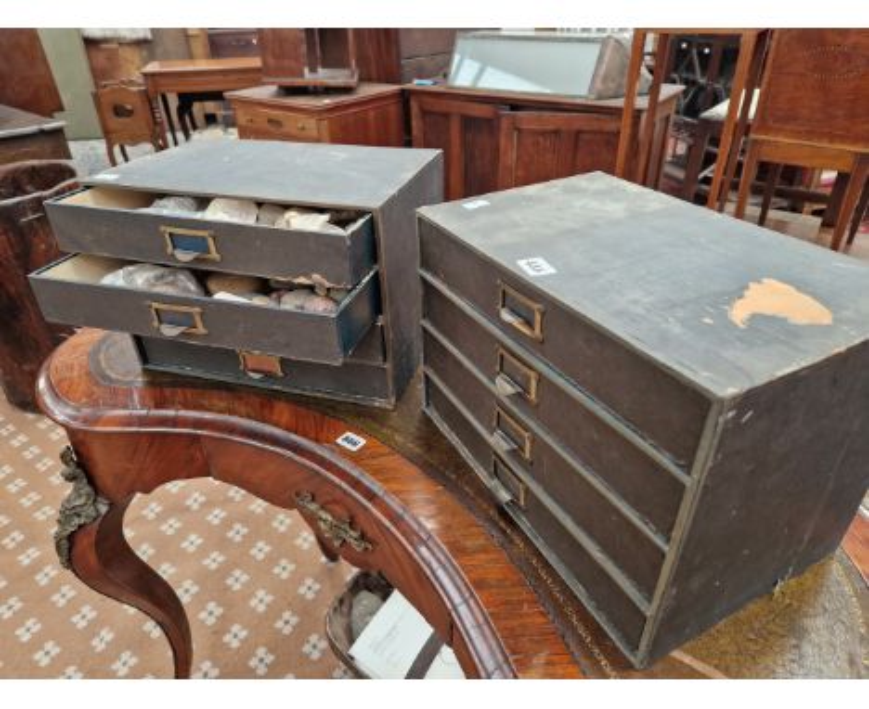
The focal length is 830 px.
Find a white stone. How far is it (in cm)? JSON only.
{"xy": [233, 210], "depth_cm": 90.7}
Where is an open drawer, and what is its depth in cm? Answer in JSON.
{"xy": [201, 314], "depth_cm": 91.3}
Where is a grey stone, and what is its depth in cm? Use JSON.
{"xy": [155, 279], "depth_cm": 94.4}
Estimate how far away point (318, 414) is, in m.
0.99
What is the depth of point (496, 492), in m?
0.86
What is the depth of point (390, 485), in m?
0.90
